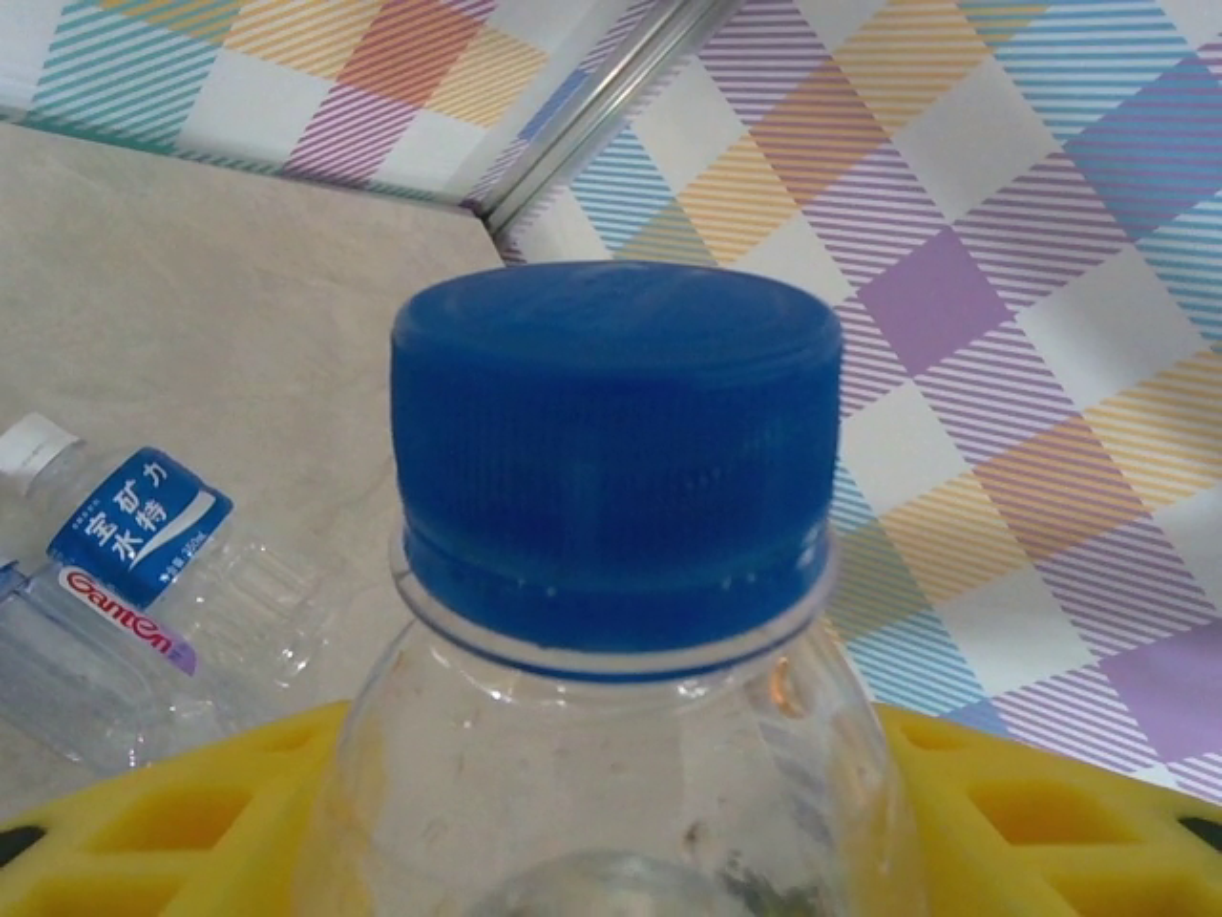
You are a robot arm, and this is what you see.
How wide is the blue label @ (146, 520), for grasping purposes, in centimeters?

Around 4.6 cm, I'd say.

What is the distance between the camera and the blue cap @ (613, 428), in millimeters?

I'd say 60 mm.

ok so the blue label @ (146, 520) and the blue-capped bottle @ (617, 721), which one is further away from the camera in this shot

The blue label lies farther out.

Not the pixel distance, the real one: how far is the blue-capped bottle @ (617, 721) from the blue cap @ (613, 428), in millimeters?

27 mm or so.

